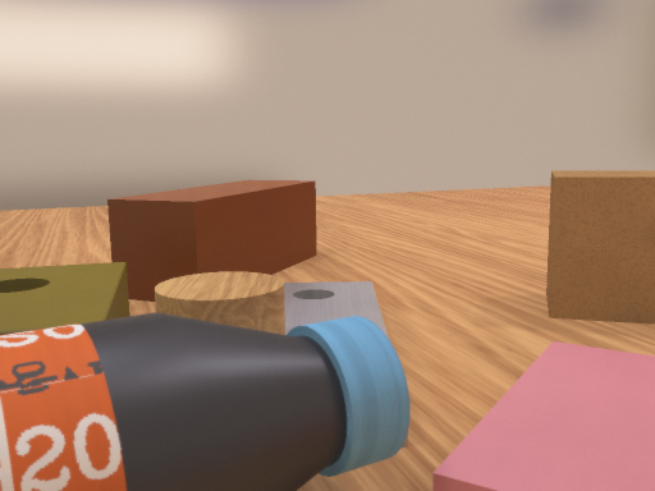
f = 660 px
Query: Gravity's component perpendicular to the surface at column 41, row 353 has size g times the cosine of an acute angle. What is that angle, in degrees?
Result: 18°
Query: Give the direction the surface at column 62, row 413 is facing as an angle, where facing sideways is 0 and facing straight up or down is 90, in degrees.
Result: 41°
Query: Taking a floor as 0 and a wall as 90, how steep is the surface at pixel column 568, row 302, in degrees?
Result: 90°
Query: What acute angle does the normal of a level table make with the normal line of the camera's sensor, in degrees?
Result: 81°
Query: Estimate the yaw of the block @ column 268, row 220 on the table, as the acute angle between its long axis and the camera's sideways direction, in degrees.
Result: 68°
